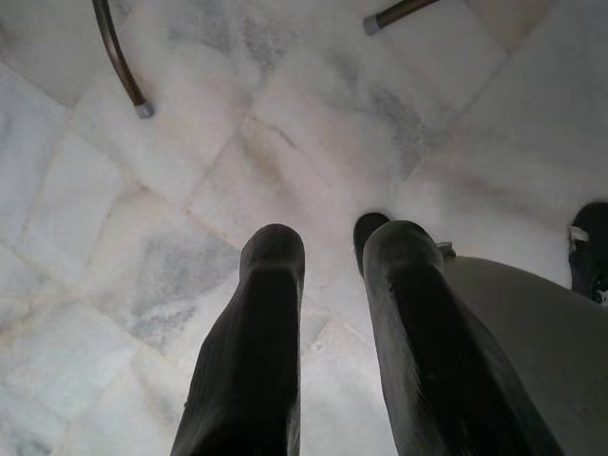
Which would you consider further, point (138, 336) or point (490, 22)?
point (138, 336)

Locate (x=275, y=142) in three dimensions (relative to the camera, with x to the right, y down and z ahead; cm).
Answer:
(-4.9, -13.0, 59.3)

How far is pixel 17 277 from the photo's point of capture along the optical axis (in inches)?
26.48

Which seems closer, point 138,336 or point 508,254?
point 508,254

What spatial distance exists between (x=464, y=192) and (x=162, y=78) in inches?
19.57

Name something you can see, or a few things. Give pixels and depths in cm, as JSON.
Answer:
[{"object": "floor", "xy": [189, 142], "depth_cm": 60.8}]

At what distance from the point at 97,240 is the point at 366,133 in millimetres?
477

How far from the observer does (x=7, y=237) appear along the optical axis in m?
0.668

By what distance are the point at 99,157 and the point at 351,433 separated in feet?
2.008

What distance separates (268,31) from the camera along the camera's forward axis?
22.82 inches

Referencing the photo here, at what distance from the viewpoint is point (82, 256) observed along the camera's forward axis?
2.137 ft

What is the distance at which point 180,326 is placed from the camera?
63.9cm

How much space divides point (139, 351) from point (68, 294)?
0.158 m

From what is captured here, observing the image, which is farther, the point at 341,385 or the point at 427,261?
the point at 341,385

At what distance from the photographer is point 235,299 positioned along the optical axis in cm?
7.2

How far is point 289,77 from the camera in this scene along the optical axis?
1.910ft

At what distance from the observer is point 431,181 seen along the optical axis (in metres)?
0.571

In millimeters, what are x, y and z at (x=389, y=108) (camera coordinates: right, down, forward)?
(122, -176, 569)
